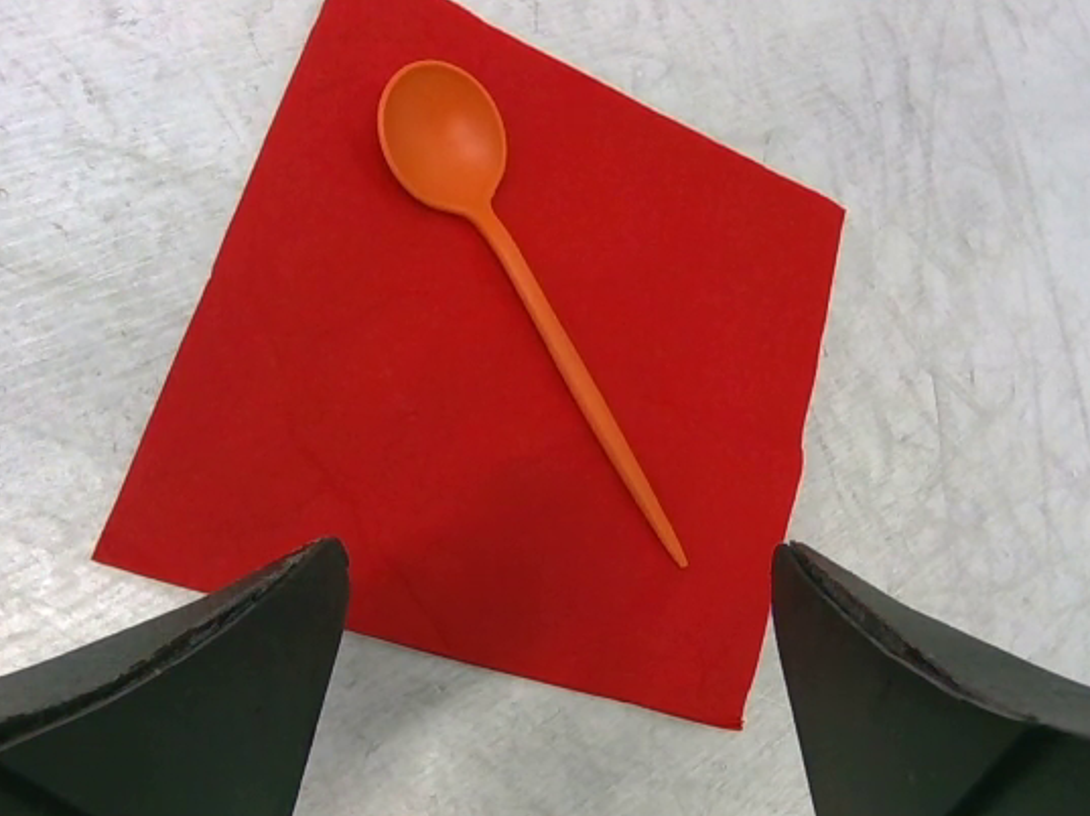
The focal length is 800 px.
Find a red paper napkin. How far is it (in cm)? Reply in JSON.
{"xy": [364, 390], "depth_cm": 23.5}
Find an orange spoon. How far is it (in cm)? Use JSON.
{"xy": [441, 122], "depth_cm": 24.5}
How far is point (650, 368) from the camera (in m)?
0.27
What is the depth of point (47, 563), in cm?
20.2
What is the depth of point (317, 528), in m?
0.23
